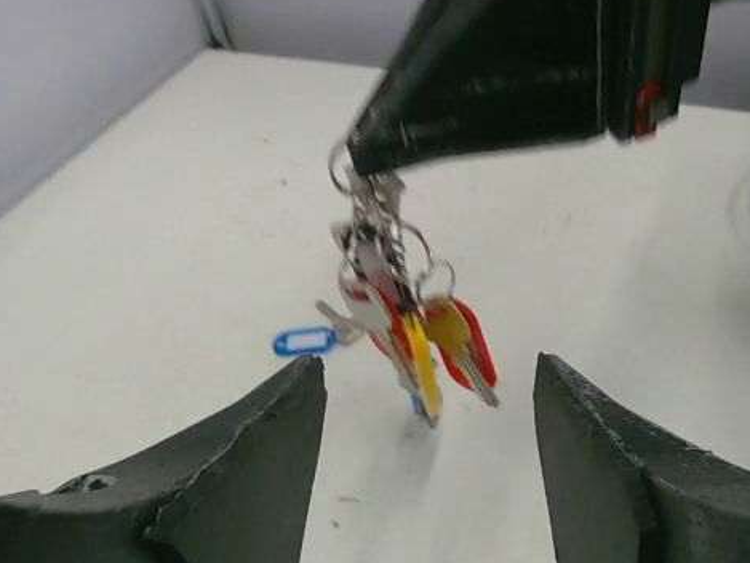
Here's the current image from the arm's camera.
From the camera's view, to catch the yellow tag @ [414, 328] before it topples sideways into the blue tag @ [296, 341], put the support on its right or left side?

left

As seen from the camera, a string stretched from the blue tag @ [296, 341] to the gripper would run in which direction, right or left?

right

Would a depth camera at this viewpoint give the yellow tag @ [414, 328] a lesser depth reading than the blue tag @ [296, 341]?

yes

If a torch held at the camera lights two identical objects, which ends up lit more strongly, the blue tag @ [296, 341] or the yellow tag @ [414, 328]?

the yellow tag

